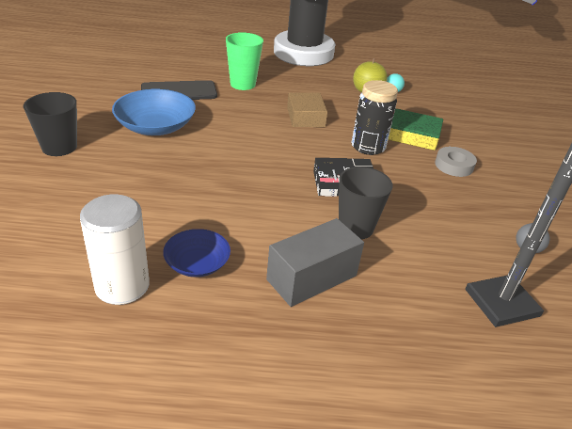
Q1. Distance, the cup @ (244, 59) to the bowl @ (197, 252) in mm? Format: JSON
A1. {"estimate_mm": 497}

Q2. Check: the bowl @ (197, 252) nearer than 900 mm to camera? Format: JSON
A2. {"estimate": true}

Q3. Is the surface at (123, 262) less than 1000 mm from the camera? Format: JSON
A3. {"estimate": true}

